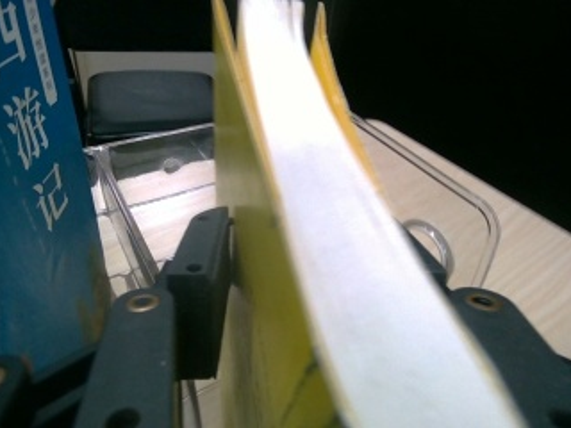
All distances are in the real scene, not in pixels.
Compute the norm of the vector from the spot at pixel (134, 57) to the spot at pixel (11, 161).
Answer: 130.4 centimeters
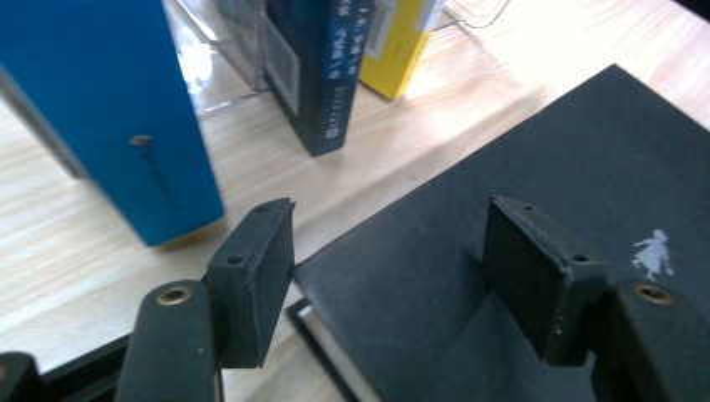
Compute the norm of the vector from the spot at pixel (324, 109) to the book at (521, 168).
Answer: 7.5 centimeters
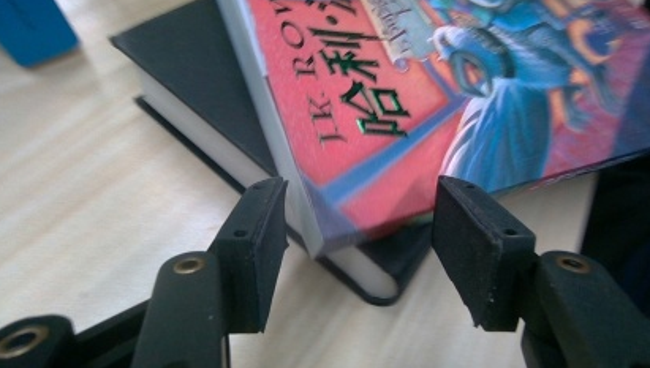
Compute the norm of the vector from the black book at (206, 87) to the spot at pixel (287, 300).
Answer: 9.1 centimeters
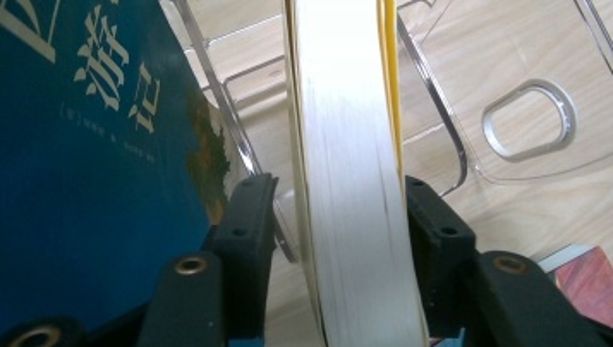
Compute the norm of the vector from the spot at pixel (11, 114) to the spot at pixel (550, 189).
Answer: 34.8 centimeters
